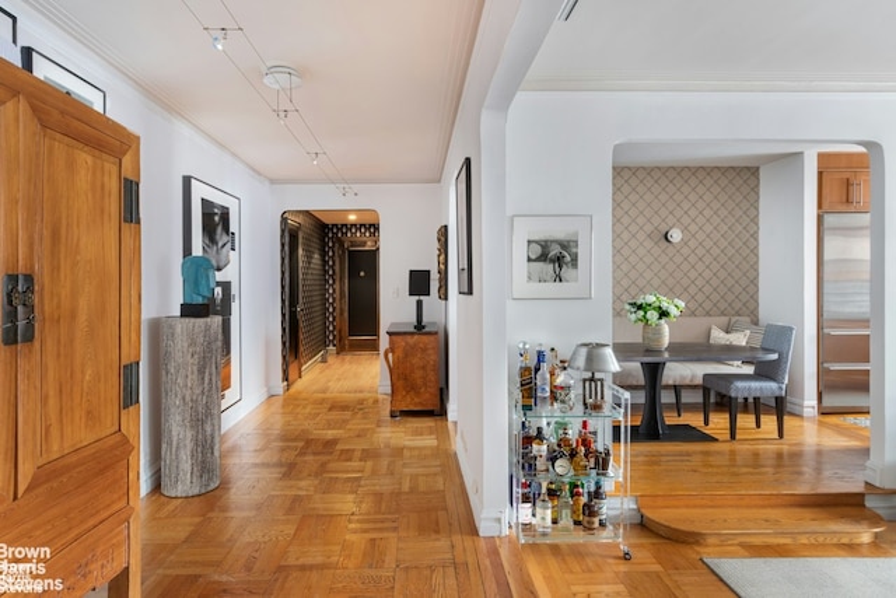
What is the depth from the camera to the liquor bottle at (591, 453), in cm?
281.6
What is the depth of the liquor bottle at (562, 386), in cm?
286.5
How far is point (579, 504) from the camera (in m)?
2.818
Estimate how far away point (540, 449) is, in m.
2.814
